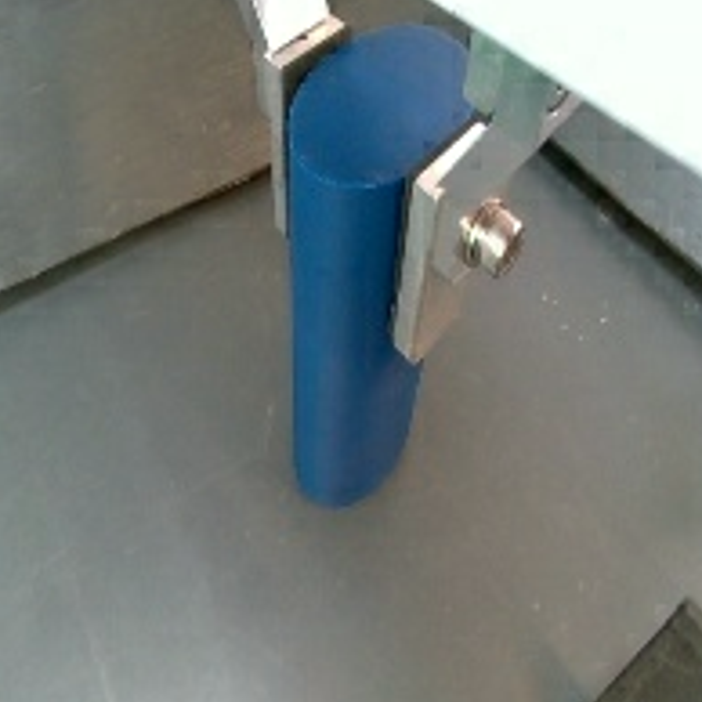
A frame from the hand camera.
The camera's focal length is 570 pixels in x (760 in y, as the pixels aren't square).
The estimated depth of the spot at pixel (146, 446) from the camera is 20 cm.
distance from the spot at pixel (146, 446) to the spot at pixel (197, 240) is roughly 8 cm
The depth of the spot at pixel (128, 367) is 21 cm.
